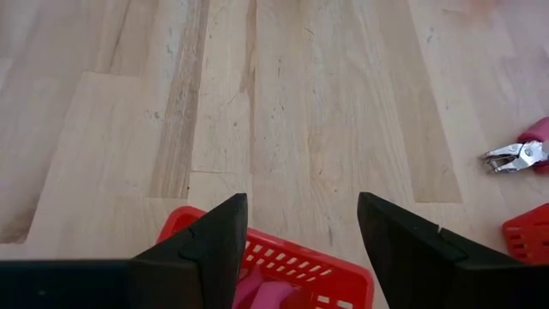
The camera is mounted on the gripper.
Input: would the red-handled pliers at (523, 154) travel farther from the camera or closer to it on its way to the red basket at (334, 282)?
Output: closer
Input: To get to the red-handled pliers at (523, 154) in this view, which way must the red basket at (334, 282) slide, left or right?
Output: right
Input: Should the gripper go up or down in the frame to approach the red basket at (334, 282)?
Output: down
